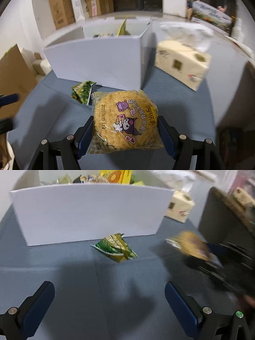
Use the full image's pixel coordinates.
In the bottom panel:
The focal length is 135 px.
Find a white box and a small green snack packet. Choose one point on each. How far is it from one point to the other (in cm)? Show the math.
White box: pixel (89, 214), depth ≈ 21.6 cm
Small green snack packet: pixel (115, 247), depth ≈ 21.9 cm
Difference across the image ≈ 6.9 cm
Depth difference = 21.9 - 21.6 = 0.3 cm
Total distance = √(difference across the image² + depth difference²) = √(6.9² + 0.3²) = 6.9 cm
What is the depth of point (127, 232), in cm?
27.8
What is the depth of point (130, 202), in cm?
21.9
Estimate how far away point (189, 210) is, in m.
0.33
